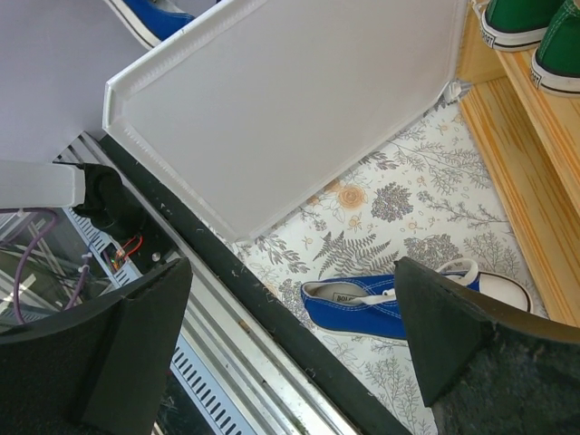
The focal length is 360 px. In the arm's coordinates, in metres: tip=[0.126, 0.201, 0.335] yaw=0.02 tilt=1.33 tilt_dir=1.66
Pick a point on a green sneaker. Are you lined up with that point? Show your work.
Green sneaker: pixel (556, 56)
Where the gripper would land, going straight down: (368, 348)
Error right in the picture ~ 0.207 m
Error up in the picture ~ 0.223 m
Picture right, in the arm's axes = (cos(yaw), sin(yaw)) = (cos(0.02), sin(0.02)) = (1.000, 0.020)
Picture up, in the arm's axes = (-sin(yaw), cos(yaw)) = (-0.020, 1.000)
Move = error right * picture right + error up * picture up = 0.207 * (1.000, 0.020) + 0.223 * (-0.020, 1.000) = (0.203, 0.227) m
Goal = tip + move = (0.126, 0.201) + (0.203, 0.227) = (0.329, 0.428) m
Length of the move = sqrt(0.203**2 + 0.227**2) = 0.305 m
Lined up (within 0.02 m)? 0.305 >= 0.02, so no
